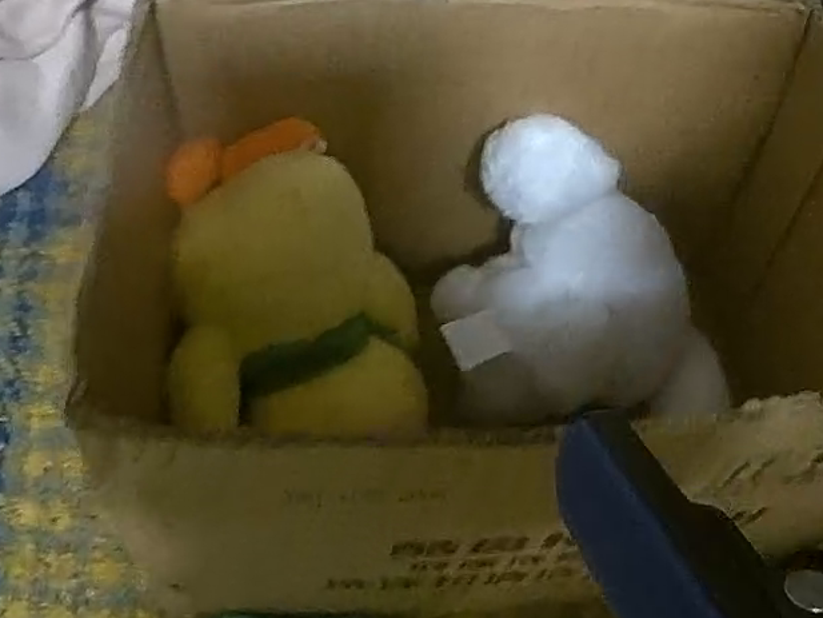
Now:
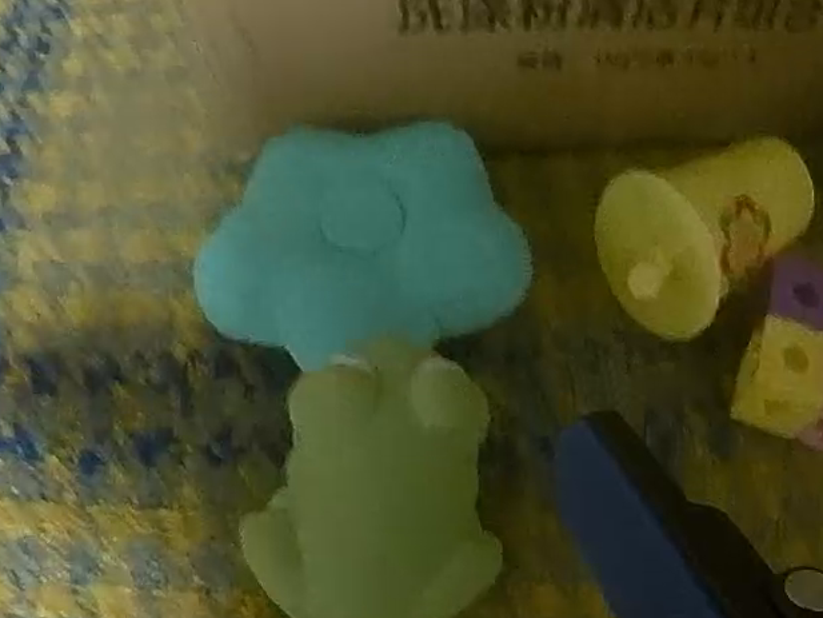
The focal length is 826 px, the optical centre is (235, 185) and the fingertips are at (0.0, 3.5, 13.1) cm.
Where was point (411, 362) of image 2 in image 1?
out of view
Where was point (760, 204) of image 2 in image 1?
out of view
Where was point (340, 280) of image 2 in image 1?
out of view
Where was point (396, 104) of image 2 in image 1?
[319, 607]
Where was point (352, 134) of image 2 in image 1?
out of view
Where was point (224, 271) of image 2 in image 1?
out of view
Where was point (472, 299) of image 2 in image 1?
out of view
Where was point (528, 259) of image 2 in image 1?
out of view
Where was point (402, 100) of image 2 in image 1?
[324, 606]
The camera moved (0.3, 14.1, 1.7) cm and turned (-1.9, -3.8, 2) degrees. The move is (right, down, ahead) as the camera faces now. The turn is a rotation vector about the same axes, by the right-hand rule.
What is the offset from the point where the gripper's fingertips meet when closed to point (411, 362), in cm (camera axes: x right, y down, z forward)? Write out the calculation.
Match in image 1: out of view, so can't triangulate
Depth by eye ≈ 14.9 cm
Right of the camera ≈ 3.3 cm
Down from the camera ≈ 3.3 cm
From the fingertips = (right, down, depth) - fingertips = (3.3, 3.3, 14.9) - (0.0, 3.5, 13.1) = (3.3, -0.2, 1.8) cm
Would the fingertips close on that exact spot? no
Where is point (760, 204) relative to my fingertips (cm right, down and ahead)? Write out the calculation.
Match in image 1: out of view, so can't triangulate
Depth by eye ≈ 16.9 cm
Right of the camera ≈ 12.6 cm
Down from the camera ≈ 0.5 cm
From the fingertips = (right, down, depth) - fingertips = (12.6, 0.5, 16.9) - (0.0, 3.5, 13.1) = (12.6, -3.0, 3.8) cm
Would the fingertips close on that exact spot? no
